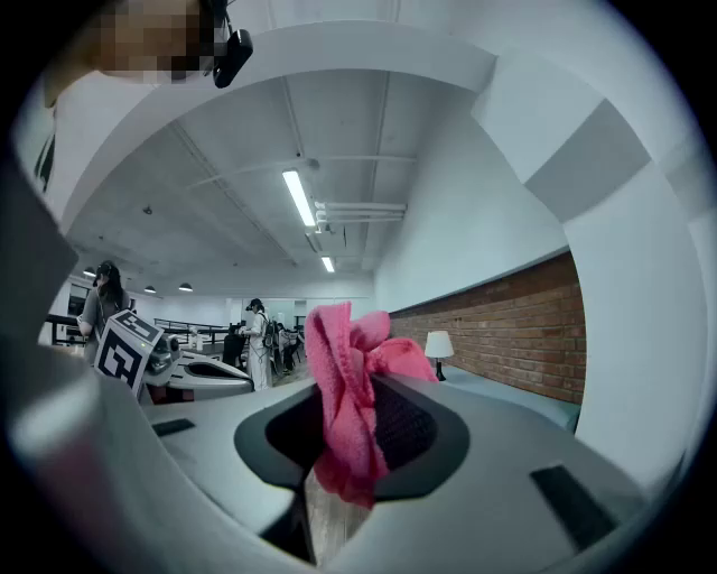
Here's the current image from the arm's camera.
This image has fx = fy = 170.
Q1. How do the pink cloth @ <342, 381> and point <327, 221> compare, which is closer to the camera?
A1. pink cloth @ <342, 381>

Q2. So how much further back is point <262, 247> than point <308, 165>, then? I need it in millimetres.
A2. 2434

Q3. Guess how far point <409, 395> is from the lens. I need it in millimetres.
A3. 72

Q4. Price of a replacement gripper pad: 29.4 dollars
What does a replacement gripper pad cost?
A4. A replacement gripper pad costs 29.4 dollars.

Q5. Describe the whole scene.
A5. A gripper holds a bunched-up pink cloth in a large indoor room with long ceiling lights. A white-shaded lamp stands by a wall on the right, and several people are on the left and in the background. Some of the people wear headgear, and a device with black-and-white markers is near one of them.

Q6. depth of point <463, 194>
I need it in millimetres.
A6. 972

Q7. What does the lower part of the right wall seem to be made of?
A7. Reddish-brown brick.

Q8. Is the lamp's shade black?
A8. No, the lampshade is white.

